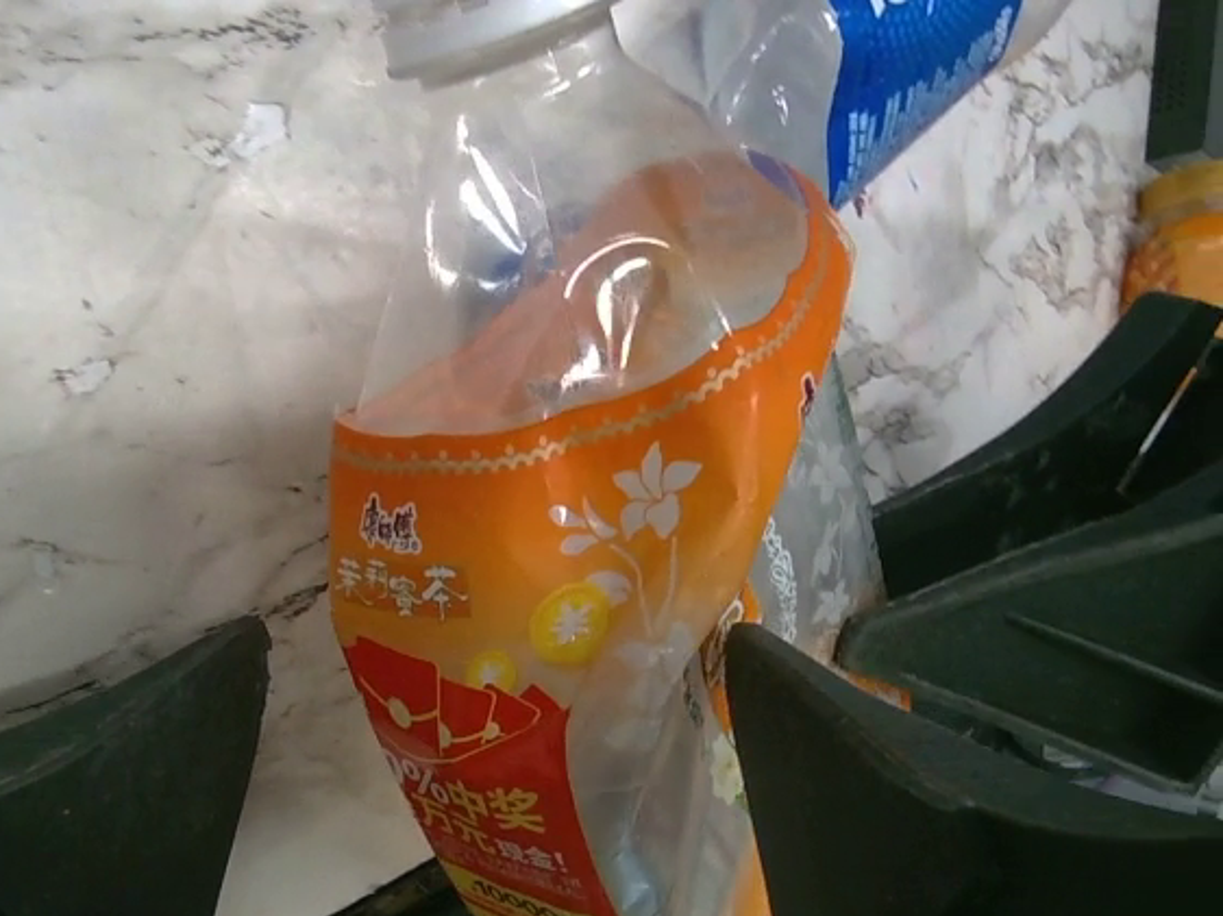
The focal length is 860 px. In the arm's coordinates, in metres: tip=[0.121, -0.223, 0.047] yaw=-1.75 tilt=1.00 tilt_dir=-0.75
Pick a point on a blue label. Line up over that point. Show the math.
Blue label: at (915, 55)
Where the gripper would land: (385, 612)
Offset right in the picture ≈ 0.119 m
Offset up in the picture ≈ 0.128 m
Picture right, in the arm's axes = (cos(yaw), sin(yaw)) = (cos(-1.75), sin(-1.75)) = (-0.178, -0.984)
Picture up, in the arm's axes = (-sin(yaw), cos(yaw)) = (0.984, -0.178)
Move = offset right × picture right + offset up × picture up = 0.119 × (-0.178, -0.984) + 0.128 × (0.984, -0.178) = (0.105, -0.140) m
New position = tip + move = (0.121, -0.223) + (0.105, -0.140) = (0.226, -0.363) m
Length of the move = √(0.105² + (-0.140)²) = 0.175 m
Lined up before the move (within 0.02 m)? 0.175 ≥ 0.02, so no
